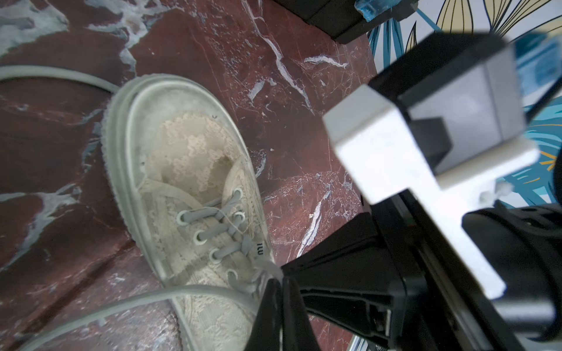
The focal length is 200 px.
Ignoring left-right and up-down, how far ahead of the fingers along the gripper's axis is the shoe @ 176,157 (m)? 0.062 meters
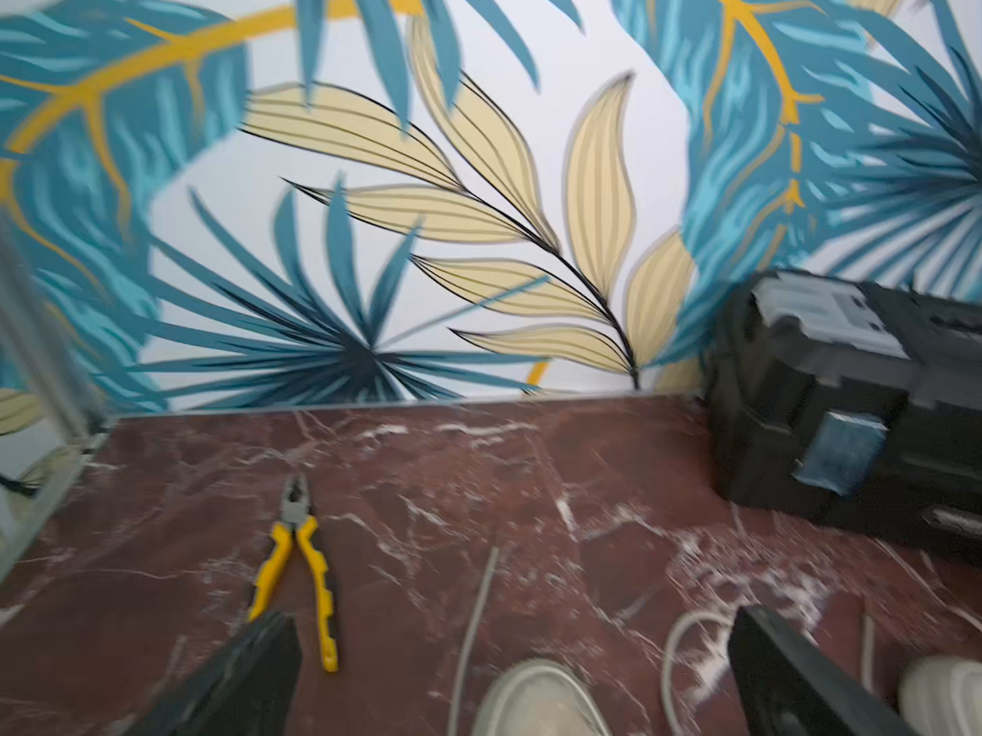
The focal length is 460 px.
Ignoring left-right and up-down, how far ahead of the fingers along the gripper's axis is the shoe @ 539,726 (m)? 0.092 meters
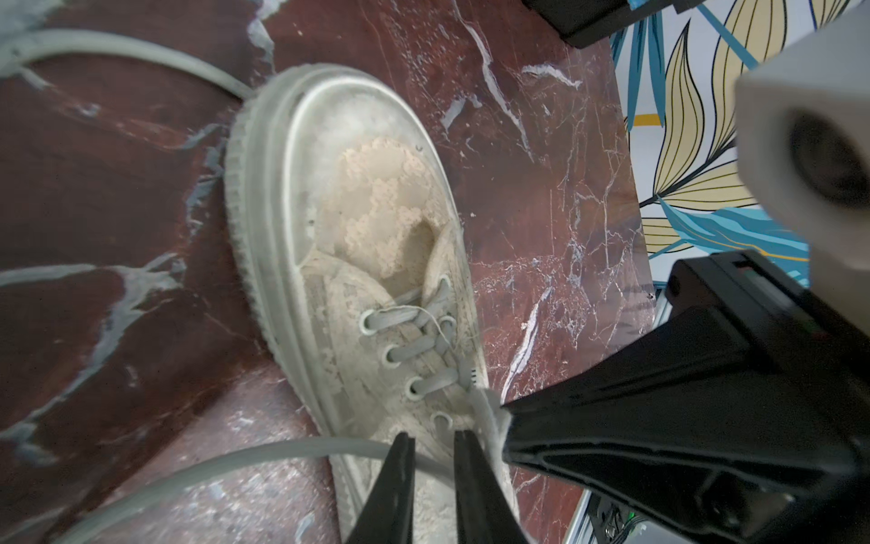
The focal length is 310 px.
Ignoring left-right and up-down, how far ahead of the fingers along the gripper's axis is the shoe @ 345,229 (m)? 0.050 meters
